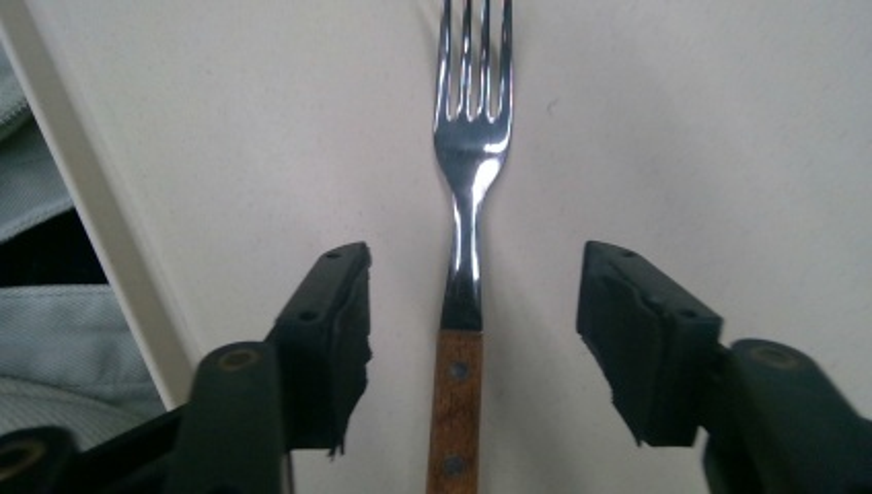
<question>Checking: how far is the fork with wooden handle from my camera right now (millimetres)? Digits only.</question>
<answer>140</answer>
